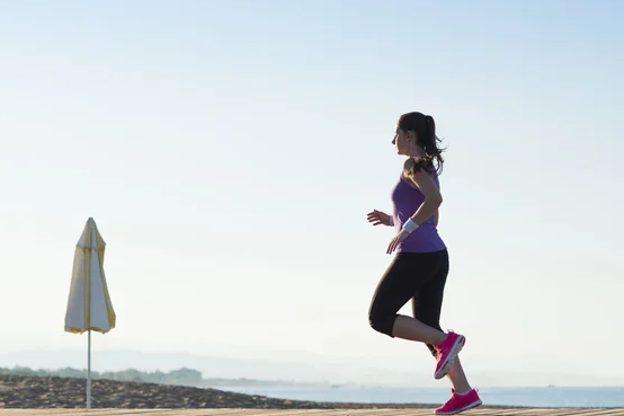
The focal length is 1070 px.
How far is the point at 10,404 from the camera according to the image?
671 inches

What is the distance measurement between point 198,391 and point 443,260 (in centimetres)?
1494

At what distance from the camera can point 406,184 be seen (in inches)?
292

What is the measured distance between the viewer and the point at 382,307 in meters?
7.27

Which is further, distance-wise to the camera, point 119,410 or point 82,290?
point 82,290

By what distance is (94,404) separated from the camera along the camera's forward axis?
18205mm

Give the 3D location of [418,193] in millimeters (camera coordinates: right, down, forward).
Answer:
(734, -101, 7347)

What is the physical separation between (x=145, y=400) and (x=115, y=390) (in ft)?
7.13

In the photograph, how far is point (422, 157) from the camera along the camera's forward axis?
727 centimetres

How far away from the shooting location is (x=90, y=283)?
14773 mm

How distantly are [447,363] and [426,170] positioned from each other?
131 cm

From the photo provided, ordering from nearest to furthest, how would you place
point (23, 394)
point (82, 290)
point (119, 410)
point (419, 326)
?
point (419, 326) → point (119, 410) → point (82, 290) → point (23, 394)

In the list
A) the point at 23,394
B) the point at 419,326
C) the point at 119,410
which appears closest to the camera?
the point at 419,326

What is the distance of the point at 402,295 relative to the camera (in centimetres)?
727

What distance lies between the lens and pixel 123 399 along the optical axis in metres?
18.8

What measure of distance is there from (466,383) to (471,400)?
4.8 inches

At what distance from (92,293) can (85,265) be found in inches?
15.9

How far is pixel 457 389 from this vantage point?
7.36 meters

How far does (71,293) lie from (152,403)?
401 centimetres

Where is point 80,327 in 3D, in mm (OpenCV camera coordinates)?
(-3175, 1638, 14650)

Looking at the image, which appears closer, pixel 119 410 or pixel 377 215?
pixel 377 215

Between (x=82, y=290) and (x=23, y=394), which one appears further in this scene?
(x=23, y=394)

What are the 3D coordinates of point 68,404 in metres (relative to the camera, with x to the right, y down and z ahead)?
(-3.97, 3.19, 17.41)
